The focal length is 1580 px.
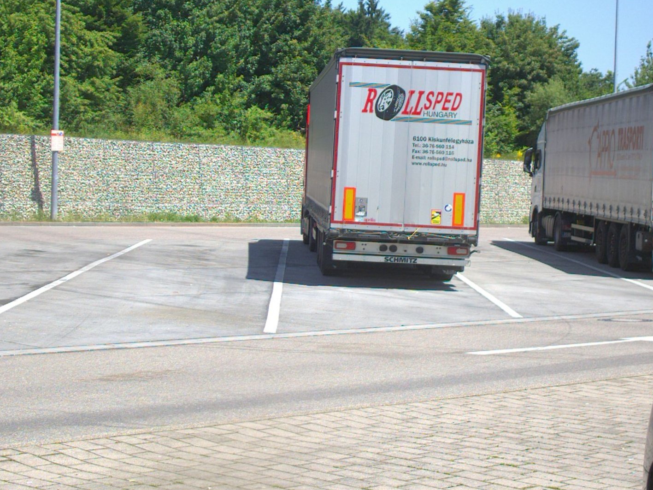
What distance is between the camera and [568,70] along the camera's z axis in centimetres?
7212

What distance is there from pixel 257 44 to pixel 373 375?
4491 centimetres

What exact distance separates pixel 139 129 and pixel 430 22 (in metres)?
20.9

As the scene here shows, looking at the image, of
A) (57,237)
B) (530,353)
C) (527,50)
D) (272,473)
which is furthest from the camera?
(527,50)

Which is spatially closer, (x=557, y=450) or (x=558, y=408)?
(x=557, y=450)

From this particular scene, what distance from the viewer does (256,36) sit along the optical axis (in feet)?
191

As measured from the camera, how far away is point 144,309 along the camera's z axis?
2128cm

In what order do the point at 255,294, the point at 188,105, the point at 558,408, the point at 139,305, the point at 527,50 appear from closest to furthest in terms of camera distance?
the point at 558,408, the point at 139,305, the point at 255,294, the point at 188,105, the point at 527,50

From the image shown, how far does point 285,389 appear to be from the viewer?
42.2ft

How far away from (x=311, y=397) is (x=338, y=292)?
13278mm

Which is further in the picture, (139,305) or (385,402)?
(139,305)

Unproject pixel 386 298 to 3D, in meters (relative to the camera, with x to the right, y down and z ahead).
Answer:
(0.95, 0.83, 24.96)

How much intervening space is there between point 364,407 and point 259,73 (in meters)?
48.9

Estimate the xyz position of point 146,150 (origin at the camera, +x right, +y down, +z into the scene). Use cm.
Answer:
(-583, -303, 5118)

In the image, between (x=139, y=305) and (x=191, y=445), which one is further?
(x=139, y=305)

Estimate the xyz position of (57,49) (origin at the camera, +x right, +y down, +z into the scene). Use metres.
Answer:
(-8.72, -6.28, 50.97)

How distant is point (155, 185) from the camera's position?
51.3m

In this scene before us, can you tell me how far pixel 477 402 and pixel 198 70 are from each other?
4630cm

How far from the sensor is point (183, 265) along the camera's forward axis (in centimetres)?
2990

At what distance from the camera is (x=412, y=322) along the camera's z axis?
2110 centimetres

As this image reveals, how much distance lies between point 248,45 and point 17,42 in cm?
985

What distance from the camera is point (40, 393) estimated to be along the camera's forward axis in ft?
41.5

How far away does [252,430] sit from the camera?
9.51 m
